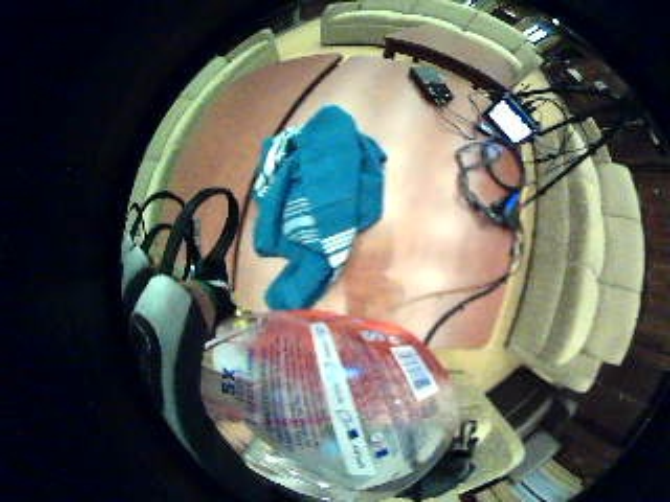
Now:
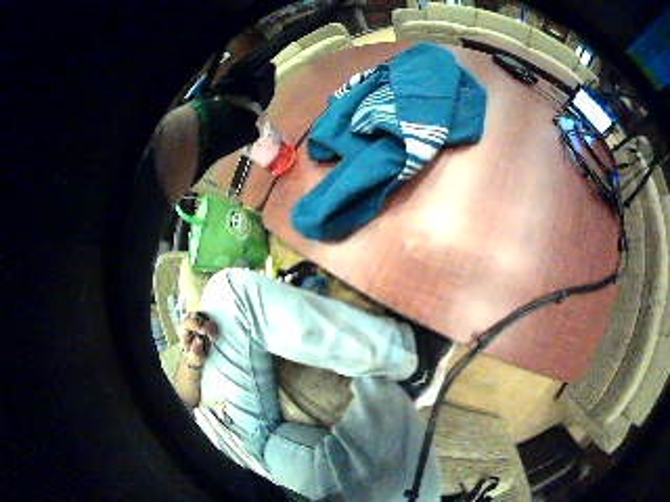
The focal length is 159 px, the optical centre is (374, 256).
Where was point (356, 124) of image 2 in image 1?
[288, 235]
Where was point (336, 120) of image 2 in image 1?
[269, 227]
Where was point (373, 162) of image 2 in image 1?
[310, 269]
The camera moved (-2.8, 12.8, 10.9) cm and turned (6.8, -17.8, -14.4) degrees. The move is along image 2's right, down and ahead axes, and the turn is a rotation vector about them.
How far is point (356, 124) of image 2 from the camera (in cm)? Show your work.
In image 1: (288, 235)
Lens distortion: too large to triangulate
Depth ≈ 14.8 cm
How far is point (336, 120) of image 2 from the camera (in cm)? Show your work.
In image 1: (269, 227)
Lens distortion: too large to triangulate
Depth ≈ 15.5 cm
